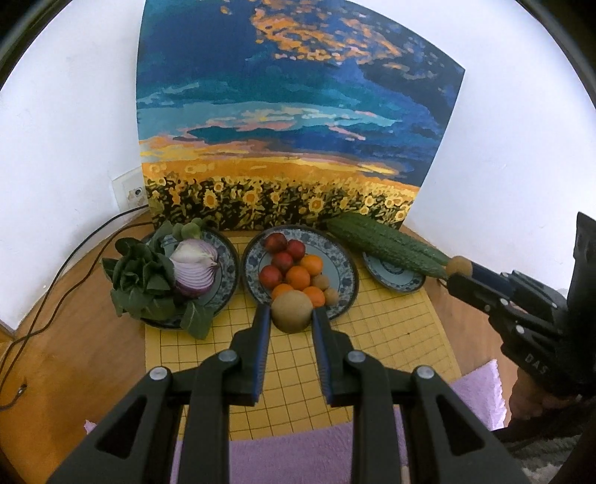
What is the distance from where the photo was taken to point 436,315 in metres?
0.346

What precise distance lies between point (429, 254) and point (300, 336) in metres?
0.292

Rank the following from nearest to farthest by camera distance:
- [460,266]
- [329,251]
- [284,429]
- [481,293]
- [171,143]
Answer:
1. [481,293]
2. [460,266]
3. [284,429]
4. [171,143]
5. [329,251]

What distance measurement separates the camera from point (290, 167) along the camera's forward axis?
321mm

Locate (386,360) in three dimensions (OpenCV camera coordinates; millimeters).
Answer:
(141, 153, 281)

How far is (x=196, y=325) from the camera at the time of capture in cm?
23.5

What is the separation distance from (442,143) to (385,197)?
174 millimetres

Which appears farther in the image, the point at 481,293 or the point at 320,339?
the point at 481,293

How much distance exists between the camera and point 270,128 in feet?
0.886

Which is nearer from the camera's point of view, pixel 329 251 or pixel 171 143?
pixel 171 143

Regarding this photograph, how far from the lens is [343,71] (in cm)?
22.2

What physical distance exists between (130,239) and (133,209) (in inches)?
5.16

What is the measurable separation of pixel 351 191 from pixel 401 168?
0.354ft

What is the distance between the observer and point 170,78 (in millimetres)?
186

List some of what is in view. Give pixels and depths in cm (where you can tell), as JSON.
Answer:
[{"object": "cable", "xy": [70, 255]}, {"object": "brown kiwi", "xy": [291, 311], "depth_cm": 11.6}, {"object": "blue-patterned fruit plate", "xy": [343, 275], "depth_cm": 35.2}, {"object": "yellow grid mat", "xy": [391, 335], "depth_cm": 30.9}, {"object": "red onion", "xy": [196, 266], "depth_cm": 26.3}]

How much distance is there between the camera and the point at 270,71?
212 mm

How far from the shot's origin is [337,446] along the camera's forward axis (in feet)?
0.633

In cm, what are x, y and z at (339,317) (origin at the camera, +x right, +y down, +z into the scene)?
(6.9, 8.5, 29.3)
